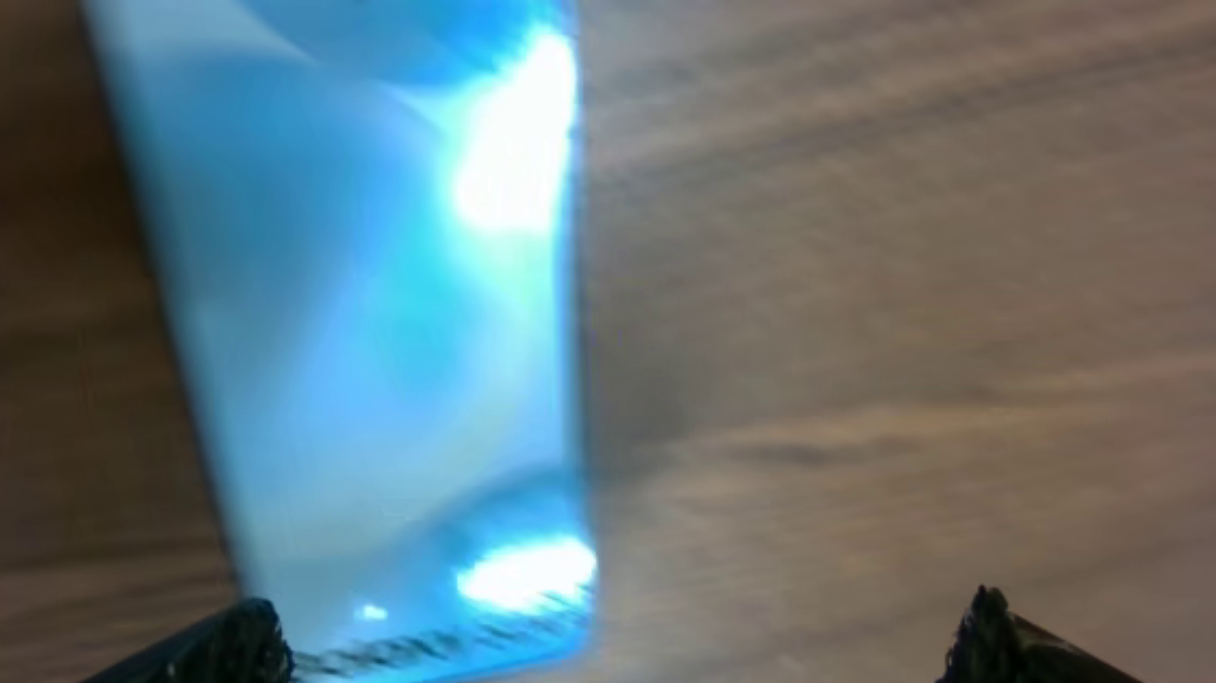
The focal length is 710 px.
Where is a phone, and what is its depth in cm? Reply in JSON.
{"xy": [350, 131], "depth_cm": 12.1}
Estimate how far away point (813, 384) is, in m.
0.180
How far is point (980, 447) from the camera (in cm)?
20.5
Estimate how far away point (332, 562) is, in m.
0.150
